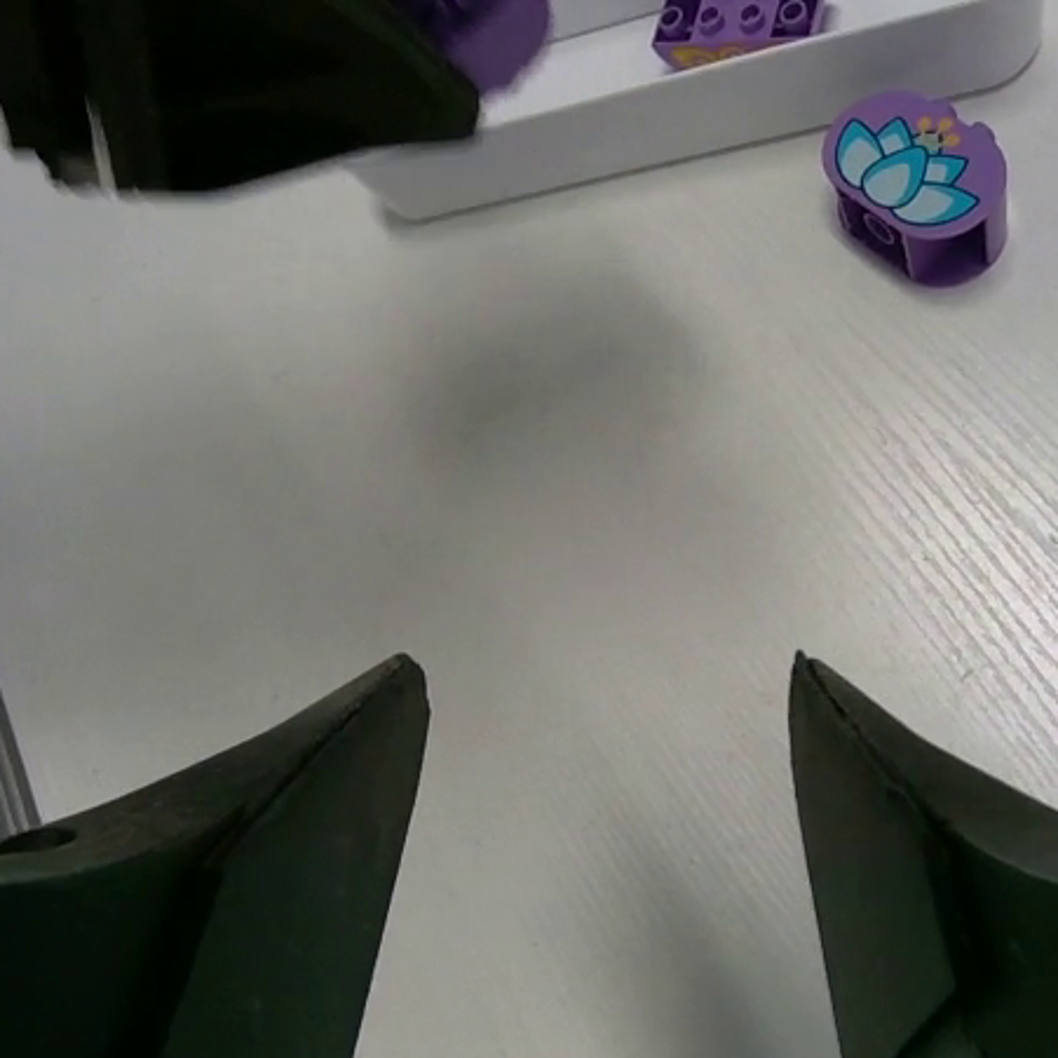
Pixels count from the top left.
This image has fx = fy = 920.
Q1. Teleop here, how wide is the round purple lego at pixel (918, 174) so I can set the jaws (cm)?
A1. 5.1 cm.

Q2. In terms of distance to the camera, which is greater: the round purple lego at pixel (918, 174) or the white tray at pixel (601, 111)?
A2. The white tray.

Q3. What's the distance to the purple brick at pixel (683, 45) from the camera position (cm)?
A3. 34.3 cm.

